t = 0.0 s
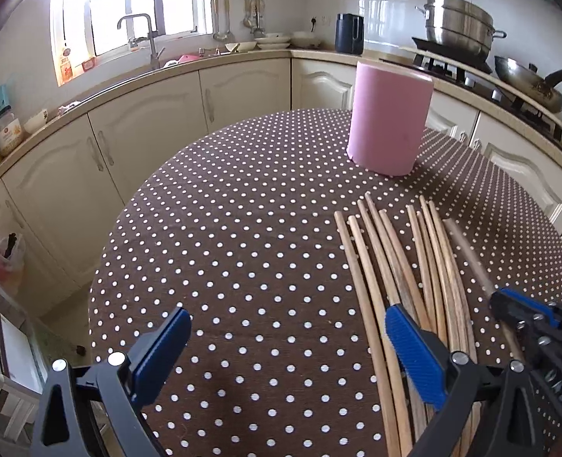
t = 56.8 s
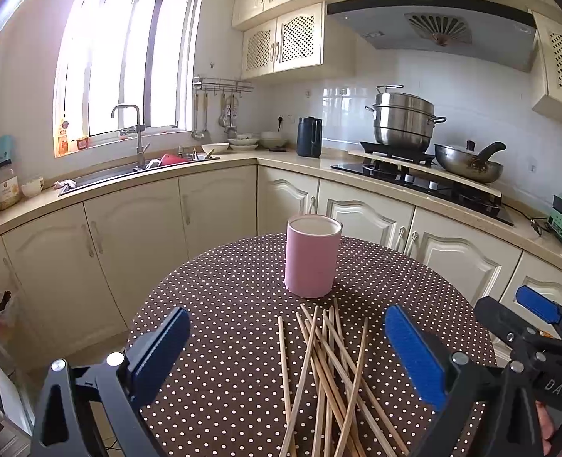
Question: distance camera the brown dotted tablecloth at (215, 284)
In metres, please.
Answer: 0.386

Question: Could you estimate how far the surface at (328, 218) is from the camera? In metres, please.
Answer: 0.378

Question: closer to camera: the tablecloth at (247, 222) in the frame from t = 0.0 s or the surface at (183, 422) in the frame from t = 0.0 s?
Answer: surface at (183, 422) in the frame from t = 0.0 s

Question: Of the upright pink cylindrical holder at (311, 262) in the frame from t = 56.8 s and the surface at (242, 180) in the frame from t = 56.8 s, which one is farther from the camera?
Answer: surface at (242, 180) in the frame from t = 56.8 s

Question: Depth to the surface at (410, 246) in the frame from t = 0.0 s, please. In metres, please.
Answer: 0.161

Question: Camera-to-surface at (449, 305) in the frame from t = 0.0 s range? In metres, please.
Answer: 0.117

